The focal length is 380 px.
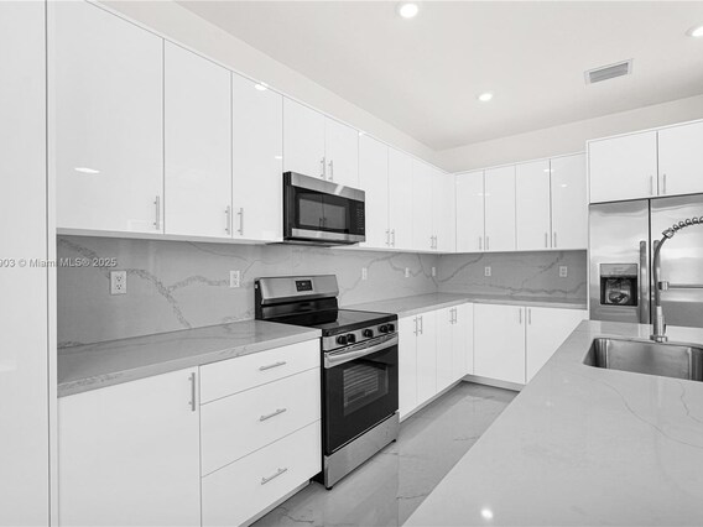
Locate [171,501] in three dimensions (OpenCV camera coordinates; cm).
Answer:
(-68, 90, 144)

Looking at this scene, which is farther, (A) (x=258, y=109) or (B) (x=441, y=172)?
(B) (x=441, y=172)

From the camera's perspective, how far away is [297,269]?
2.73m

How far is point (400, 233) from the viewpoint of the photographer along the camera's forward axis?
324 cm

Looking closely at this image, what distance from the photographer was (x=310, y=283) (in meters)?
2.76

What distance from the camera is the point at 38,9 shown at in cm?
108

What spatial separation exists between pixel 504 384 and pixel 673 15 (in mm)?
2995

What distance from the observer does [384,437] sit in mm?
2503

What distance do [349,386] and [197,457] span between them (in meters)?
0.93

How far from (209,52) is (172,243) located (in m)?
1.17

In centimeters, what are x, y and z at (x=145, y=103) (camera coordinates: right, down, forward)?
(-87, -68, 160)

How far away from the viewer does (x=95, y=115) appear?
1456 millimetres

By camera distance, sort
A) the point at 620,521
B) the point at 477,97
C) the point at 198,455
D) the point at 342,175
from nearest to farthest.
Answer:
1. the point at 620,521
2. the point at 198,455
3. the point at 342,175
4. the point at 477,97

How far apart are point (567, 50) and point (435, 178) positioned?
1548mm

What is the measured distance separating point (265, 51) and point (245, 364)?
206cm

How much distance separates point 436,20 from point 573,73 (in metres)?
1.28

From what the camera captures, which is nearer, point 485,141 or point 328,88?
point 328,88

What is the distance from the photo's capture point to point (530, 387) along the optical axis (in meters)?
0.97

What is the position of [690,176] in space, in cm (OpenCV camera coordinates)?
(245, -63, 272)

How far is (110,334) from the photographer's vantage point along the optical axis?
1788 mm

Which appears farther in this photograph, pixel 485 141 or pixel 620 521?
pixel 485 141

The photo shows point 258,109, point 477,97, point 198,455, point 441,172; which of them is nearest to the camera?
point 198,455

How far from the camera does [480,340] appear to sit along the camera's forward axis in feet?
12.2
